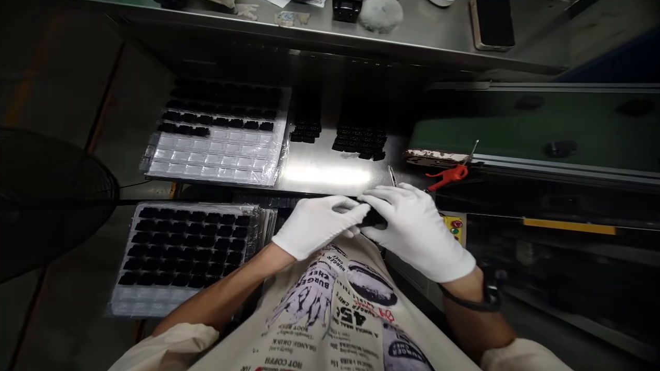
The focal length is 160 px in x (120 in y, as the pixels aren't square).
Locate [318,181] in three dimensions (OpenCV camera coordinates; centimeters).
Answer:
(-5.0, -2.3, 68.0)

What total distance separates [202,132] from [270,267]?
2.351 ft

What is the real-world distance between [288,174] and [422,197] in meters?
0.542

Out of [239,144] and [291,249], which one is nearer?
[291,249]

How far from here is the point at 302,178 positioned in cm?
67.6

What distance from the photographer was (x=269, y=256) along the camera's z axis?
20.1 centimetres

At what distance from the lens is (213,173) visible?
1.999 ft

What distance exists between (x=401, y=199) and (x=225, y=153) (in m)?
0.664

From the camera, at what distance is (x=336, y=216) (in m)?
0.220

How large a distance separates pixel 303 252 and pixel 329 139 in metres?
0.623

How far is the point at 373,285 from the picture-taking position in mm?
241

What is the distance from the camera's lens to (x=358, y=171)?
27.58 inches

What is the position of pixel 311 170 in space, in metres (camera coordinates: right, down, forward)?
(-0.078, -0.083, 0.682)

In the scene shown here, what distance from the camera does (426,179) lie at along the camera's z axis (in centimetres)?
71.6

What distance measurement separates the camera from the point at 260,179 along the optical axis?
611 mm

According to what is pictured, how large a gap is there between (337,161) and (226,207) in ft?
1.763

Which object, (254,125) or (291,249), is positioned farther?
(254,125)

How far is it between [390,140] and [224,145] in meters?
0.672

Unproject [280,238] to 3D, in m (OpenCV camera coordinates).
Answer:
(-0.064, 0.090, 0.208)

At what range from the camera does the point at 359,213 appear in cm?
23.2

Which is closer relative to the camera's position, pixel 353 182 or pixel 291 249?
pixel 291 249
